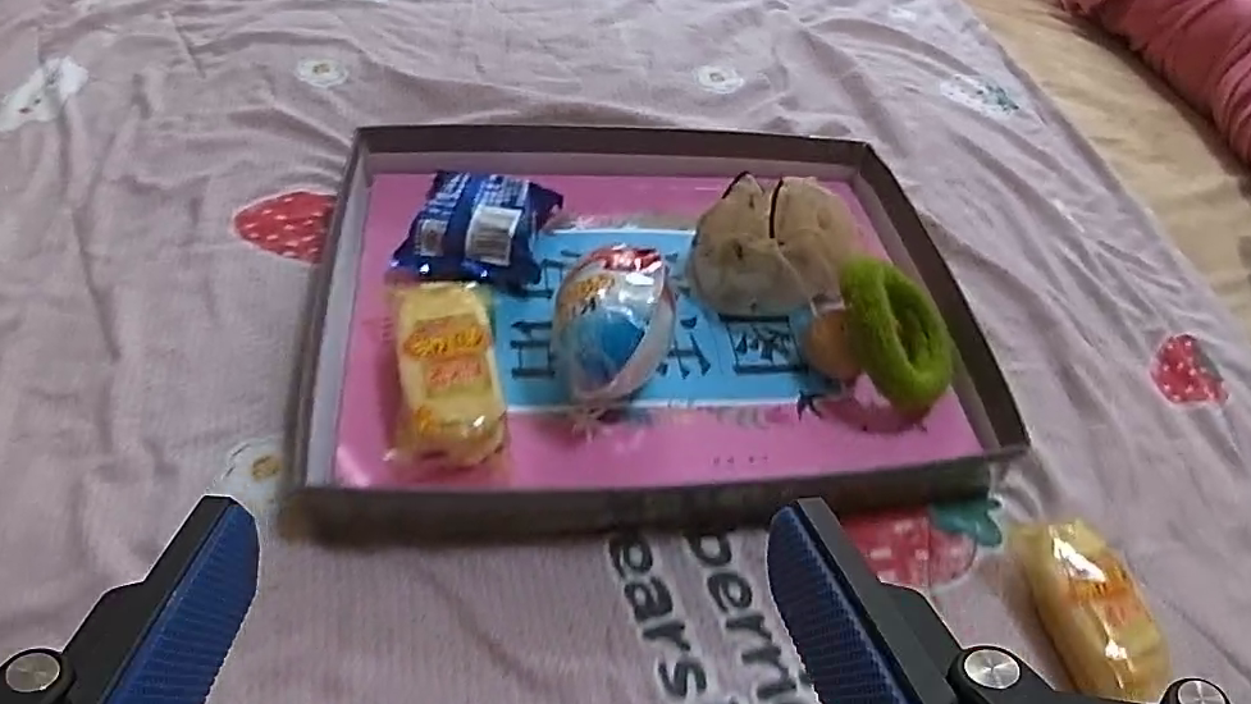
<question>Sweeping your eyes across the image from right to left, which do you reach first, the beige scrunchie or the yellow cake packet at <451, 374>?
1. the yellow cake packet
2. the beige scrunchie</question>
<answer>2</answer>
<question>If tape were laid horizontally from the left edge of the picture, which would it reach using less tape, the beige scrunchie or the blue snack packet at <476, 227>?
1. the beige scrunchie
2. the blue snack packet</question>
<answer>2</answer>
